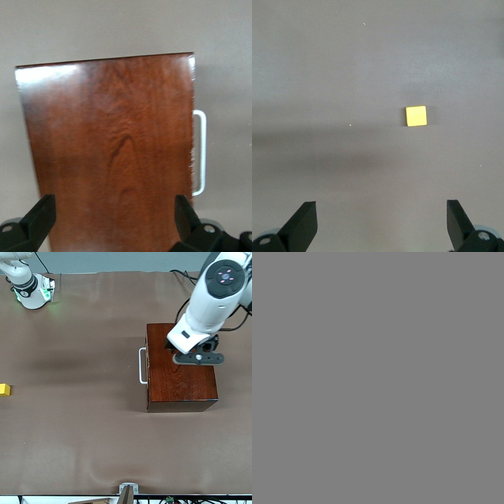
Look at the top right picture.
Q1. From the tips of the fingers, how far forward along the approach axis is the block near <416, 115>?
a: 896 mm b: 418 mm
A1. b

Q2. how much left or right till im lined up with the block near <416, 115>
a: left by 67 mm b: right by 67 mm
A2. b

